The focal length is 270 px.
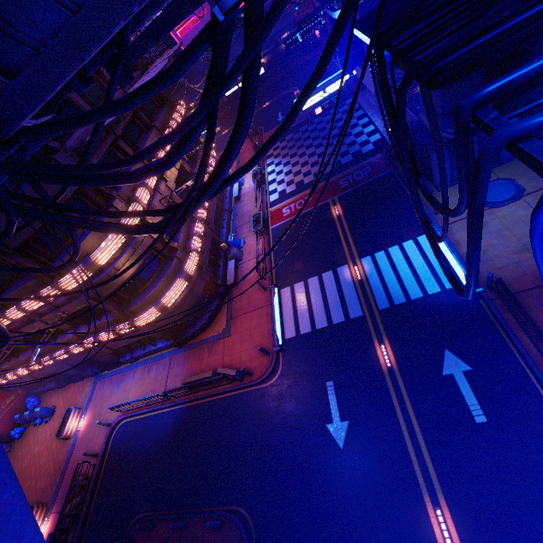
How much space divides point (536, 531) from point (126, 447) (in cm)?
2087

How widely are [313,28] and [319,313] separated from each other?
45.5 ft

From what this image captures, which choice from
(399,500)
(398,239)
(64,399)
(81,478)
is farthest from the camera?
(64,399)

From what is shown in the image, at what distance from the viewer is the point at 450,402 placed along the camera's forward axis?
11128 mm

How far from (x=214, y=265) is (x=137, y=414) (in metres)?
12.1

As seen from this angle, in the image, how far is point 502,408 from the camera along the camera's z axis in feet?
33.6

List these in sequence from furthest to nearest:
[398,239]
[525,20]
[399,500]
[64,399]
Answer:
[64,399] → [398,239] → [399,500] → [525,20]

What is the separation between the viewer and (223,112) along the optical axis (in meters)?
51.4

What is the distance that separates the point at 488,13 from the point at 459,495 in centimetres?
1327

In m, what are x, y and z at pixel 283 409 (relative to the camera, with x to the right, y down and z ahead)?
(0.62, 7.30, 14.45)

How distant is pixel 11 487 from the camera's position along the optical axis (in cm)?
566

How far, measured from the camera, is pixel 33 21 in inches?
86.6

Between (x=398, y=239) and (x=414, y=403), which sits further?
(x=398, y=239)

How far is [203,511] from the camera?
1363 centimetres

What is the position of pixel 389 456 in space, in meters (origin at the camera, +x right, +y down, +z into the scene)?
(4.81, 7.53, 11.16)

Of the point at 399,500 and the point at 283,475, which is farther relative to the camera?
the point at 283,475

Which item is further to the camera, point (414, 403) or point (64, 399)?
point (64, 399)

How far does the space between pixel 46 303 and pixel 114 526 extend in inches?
527

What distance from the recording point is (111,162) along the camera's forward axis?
3.67 metres

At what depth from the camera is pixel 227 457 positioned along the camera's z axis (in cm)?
1453

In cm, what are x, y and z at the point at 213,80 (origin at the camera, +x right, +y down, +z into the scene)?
(-64, -211, 303)

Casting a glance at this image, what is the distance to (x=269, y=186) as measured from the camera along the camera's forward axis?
28.1m

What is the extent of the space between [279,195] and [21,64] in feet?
80.1
